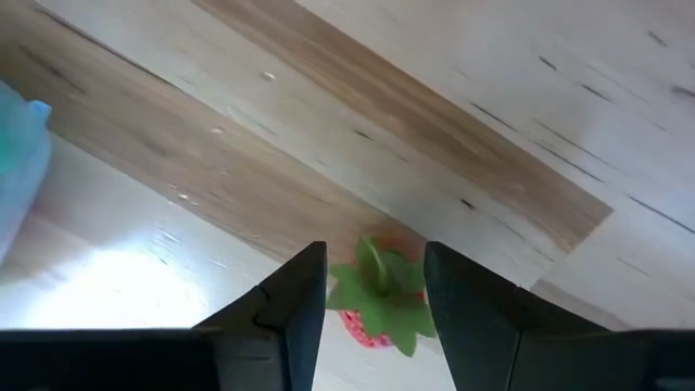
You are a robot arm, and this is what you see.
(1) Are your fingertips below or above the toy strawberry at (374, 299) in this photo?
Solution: above
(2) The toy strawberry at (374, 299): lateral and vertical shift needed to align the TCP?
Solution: 0.2 centimeters to the left and 2.1 centimeters down
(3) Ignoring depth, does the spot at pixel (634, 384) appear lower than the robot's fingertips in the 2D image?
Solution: yes
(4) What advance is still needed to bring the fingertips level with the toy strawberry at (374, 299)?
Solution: 0.9 centimeters
